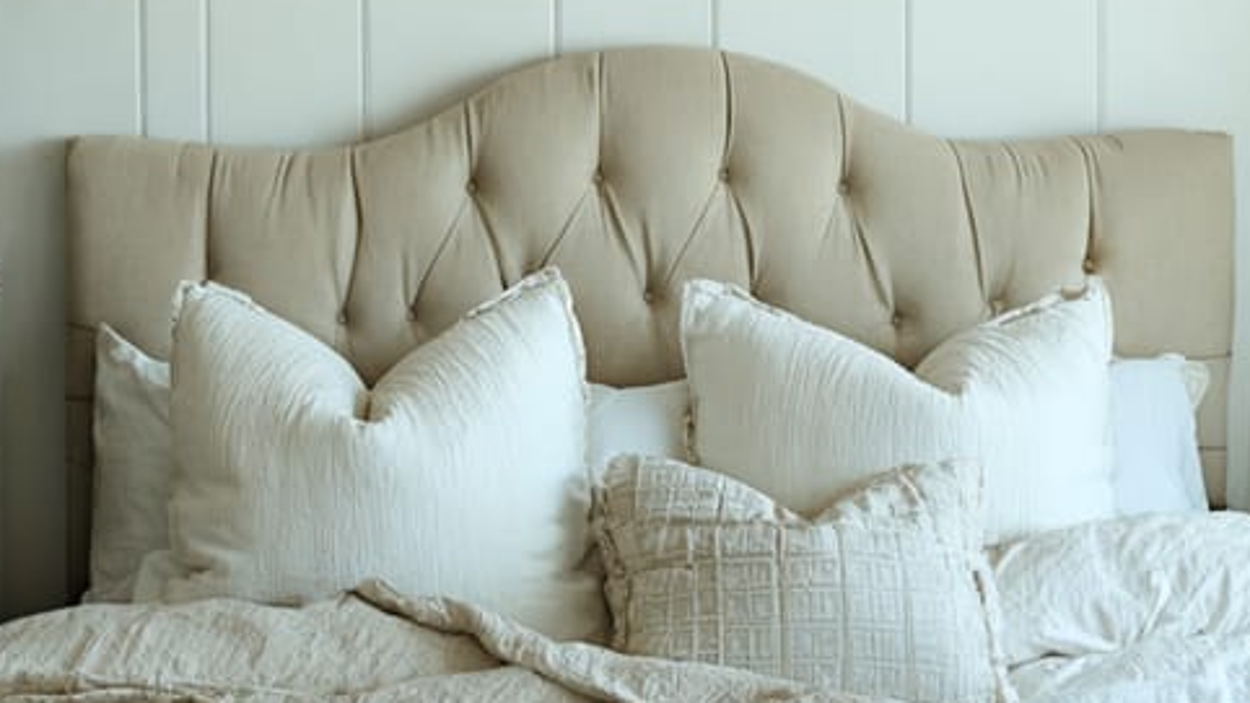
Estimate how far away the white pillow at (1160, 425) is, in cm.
242.4
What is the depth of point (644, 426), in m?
2.33
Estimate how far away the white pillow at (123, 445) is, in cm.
238.3
